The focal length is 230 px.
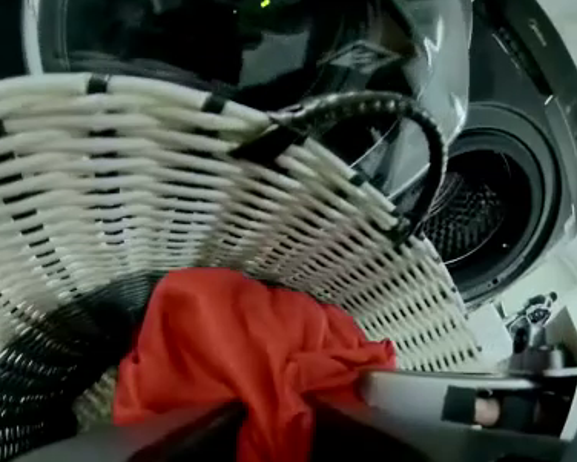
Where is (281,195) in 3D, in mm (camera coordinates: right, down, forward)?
(-4, -22, 143)

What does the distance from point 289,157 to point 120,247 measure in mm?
111

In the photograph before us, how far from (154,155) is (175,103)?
25 millimetres

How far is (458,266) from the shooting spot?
517mm

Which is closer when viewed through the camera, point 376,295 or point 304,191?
point 304,191

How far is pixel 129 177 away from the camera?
0.092 m

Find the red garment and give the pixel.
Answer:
(238, 349)

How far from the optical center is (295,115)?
111 millimetres

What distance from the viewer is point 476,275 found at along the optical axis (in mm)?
490

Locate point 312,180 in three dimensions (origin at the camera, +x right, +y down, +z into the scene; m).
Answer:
(0.014, -0.030, 0.138)

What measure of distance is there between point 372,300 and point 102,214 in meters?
0.249

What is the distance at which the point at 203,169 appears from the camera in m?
0.111

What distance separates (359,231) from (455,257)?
1.658ft

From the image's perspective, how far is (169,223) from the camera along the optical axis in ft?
0.420

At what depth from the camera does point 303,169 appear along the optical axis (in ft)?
0.426

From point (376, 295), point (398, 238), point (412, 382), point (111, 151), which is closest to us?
point (111, 151)

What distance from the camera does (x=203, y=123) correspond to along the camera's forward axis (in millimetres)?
92

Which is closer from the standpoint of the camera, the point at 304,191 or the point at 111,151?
the point at 111,151
